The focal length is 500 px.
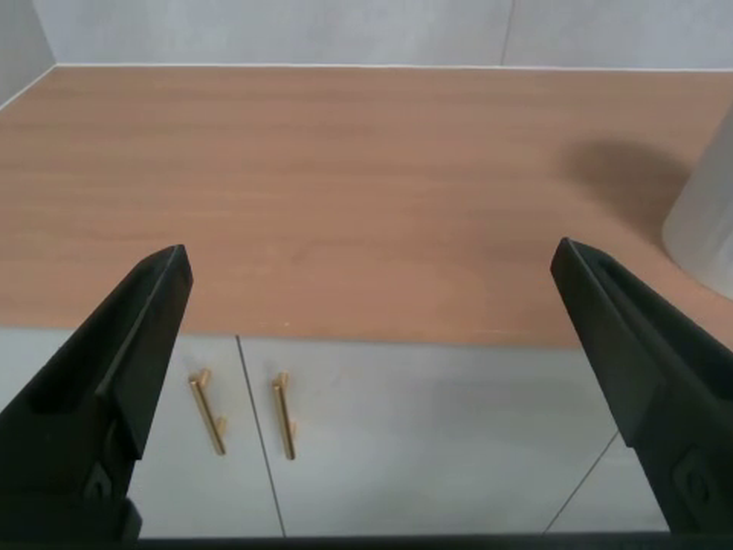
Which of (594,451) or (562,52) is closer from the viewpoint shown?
(594,451)

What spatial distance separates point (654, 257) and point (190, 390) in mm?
493

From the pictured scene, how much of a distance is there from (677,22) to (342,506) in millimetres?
952

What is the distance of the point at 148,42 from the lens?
2.777 feet

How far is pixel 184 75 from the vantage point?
2.758ft

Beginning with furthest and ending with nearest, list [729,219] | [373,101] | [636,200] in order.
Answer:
1. [373,101]
2. [636,200]
3. [729,219]

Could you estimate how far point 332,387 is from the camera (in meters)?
0.505

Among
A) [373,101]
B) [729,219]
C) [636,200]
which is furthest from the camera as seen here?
[373,101]

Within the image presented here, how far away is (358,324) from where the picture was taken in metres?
0.432

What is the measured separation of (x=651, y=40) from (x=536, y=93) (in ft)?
0.738

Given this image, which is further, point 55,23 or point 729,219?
point 55,23

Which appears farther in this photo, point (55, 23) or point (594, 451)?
point (55, 23)

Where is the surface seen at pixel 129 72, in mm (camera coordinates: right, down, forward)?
(-416, -354, 847)

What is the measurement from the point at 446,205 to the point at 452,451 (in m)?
0.298

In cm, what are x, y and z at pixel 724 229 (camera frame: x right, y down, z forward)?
(31.1, -3.9, 44.8)

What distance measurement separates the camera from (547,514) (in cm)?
73.3

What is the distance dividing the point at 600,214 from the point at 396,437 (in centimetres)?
34.5

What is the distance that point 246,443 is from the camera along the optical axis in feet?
2.008

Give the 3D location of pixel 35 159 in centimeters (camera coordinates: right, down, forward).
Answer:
(-42.9, -15.0, 61.7)

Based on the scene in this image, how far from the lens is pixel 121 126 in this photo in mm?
692

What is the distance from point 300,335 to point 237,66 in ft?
2.105

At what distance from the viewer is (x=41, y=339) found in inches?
17.49

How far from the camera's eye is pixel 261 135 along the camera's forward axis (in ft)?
2.243
